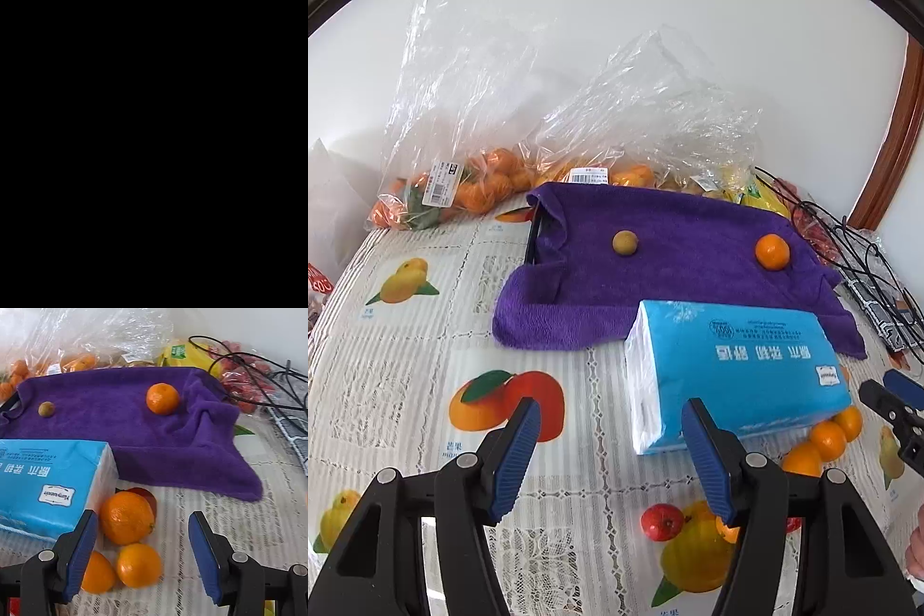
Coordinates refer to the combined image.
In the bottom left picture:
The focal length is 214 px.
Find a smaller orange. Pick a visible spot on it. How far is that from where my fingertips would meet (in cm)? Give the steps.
Where the fingertips would meet: at (144, 520), depth ≈ 12.9 cm
Smaller orange: at (162, 398), depth ≈ 26.8 cm
Ahead = object depth - fingertip depth = 26.8 - 12.9 = 13.9 cm
Right of the fingertips ≈ 2.4 cm
Down from the fingertips ≈ -11.7 cm
Distance = √(ahead² + right² + down²) = √(13.9² + 2.4² + (-11.7)²) = 18.3 cm
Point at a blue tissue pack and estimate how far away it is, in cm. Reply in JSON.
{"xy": [35, 483], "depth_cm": 15.1}
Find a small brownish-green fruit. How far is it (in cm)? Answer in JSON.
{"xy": [46, 409], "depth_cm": 30.6}
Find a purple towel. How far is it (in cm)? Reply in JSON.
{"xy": [125, 433], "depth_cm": 26.8}
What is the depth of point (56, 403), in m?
0.345
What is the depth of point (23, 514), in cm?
13.6
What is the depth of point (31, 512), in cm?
13.7
